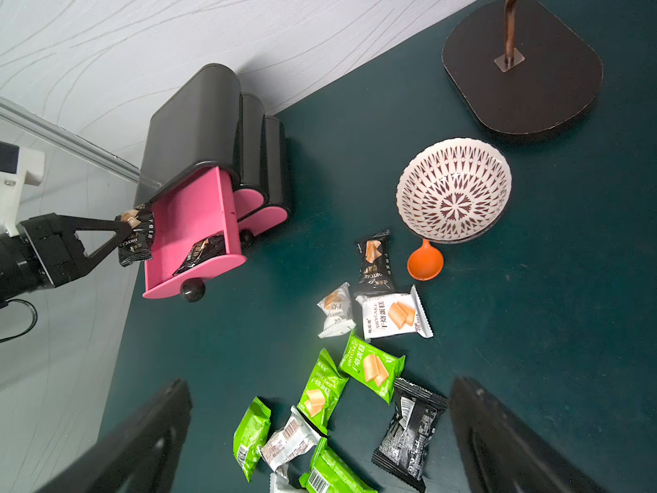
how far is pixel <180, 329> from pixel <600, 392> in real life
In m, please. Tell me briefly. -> Best guess: 0.599 m.
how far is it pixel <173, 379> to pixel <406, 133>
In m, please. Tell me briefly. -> roughly 0.566 m
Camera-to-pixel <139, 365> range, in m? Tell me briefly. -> The camera is 0.561 m from pixel <139, 365>.
